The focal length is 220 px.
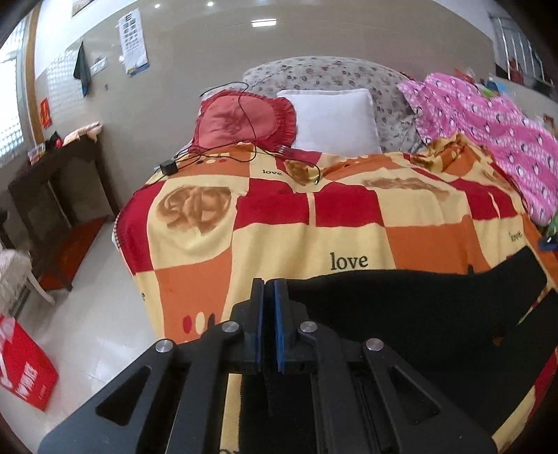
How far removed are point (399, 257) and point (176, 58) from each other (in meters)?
1.42

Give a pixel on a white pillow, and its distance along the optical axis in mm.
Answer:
(335, 119), 709 mm

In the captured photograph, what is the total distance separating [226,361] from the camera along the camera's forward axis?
0.208 ft

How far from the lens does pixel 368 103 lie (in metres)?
0.72

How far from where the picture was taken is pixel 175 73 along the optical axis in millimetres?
948

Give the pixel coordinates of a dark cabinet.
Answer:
(52, 196)

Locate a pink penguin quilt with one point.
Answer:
(488, 129)

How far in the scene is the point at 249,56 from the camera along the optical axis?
91.3cm

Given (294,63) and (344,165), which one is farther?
(294,63)

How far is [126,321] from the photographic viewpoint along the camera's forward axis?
0.78m

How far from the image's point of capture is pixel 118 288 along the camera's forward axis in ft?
3.07

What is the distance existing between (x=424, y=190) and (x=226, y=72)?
3.824 feet

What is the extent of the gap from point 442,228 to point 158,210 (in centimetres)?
57.6

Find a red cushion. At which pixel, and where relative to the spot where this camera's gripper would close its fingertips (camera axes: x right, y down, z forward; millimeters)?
(241,122), offset (-101, -437, 614)

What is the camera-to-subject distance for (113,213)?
148.0 centimetres

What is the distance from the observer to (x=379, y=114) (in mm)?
802

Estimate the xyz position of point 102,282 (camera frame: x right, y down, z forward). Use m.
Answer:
(-0.983, 0.319, 0.968)

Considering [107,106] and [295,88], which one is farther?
[107,106]

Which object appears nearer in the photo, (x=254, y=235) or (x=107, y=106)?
(x=254, y=235)

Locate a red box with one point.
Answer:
(21, 367)

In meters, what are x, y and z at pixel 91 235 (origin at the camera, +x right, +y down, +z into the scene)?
(-1.450, 0.058, 1.327)

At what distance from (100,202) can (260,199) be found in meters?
1.77
